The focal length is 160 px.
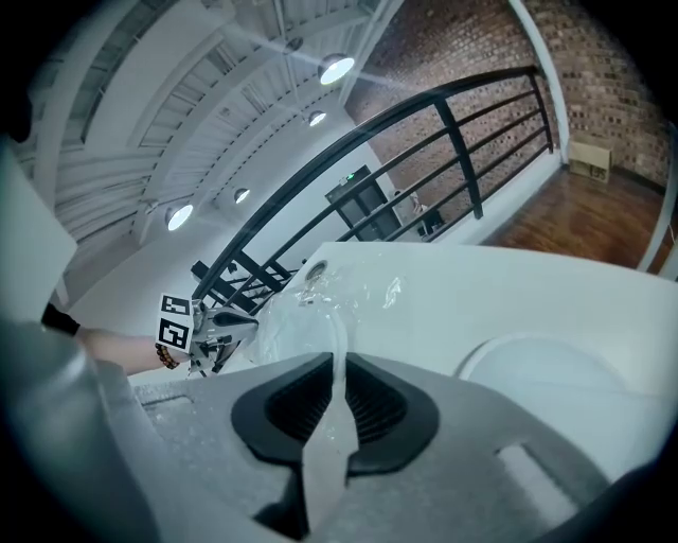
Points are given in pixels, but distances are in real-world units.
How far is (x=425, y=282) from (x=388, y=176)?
20.973 ft

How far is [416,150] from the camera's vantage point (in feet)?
2.150

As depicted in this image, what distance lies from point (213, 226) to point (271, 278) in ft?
17.770

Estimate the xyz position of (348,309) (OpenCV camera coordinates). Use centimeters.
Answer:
(1.0, 4.9, 20.5)

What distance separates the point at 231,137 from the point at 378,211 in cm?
398.7

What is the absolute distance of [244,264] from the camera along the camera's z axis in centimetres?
85.3

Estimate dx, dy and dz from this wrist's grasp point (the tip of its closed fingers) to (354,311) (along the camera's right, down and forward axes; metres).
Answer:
(0.024, -0.004, 0.090)

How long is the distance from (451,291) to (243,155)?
18.391 feet

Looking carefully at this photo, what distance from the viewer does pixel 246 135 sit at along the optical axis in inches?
104.00

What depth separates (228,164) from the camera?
2.894 m

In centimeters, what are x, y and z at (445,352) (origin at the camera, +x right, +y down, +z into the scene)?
(8.2, 6.3, 10.4)

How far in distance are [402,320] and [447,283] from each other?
0.059 m

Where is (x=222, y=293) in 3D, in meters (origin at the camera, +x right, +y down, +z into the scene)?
(-1.696, 0.310, 2.005)

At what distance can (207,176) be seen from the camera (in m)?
2.892

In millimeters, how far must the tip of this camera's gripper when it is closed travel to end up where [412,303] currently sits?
95

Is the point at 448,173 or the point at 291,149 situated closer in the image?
the point at 448,173

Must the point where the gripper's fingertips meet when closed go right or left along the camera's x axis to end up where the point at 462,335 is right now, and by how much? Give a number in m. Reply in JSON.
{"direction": "right", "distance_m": 0.103}

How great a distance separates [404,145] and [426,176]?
3682 millimetres

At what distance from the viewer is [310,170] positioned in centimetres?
65.1

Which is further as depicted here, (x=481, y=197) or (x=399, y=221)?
(x=399, y=221)

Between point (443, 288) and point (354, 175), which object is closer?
point (443, 288)

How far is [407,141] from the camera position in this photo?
2946 millimetres

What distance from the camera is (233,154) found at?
2.798 metres

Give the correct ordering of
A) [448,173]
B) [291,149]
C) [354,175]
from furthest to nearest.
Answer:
[354,175]
[291,149]
[448,173]

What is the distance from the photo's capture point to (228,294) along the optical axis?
81.10 inches

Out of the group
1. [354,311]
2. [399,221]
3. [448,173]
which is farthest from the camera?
[399,221]

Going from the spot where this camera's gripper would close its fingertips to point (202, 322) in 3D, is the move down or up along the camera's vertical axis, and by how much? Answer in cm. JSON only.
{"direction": "down", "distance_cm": 6.5}
